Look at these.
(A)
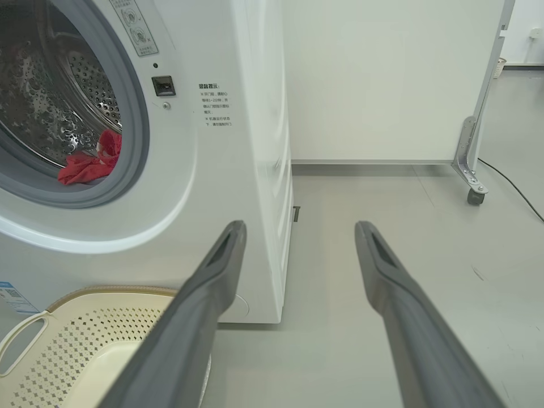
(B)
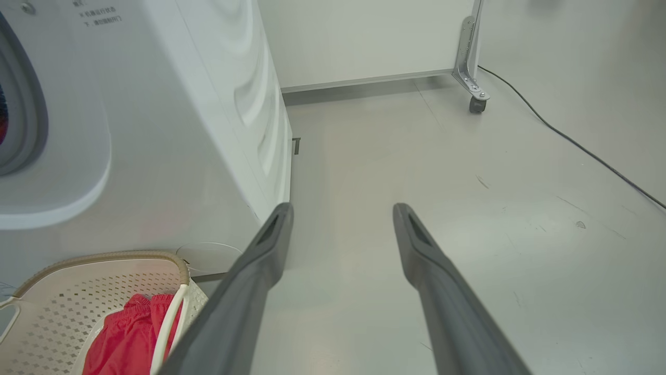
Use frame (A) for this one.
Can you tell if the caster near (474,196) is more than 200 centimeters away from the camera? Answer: No.
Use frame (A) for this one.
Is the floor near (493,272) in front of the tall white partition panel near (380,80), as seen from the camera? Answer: Yes.
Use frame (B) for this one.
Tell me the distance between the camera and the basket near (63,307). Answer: 39.6 centimeters.
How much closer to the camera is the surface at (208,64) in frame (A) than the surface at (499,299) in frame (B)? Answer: 12.4 centimeters.
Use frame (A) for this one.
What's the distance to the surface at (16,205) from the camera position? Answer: 43.8 centimeters.
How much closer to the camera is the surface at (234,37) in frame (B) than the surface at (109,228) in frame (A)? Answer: 6.8 centimeters.
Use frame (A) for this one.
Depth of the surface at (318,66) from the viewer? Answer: 84.4 centimeters.
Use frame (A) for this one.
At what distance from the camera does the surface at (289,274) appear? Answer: 67.8 centimeters.
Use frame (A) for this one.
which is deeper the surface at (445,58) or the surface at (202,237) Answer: The surface at (445,58).
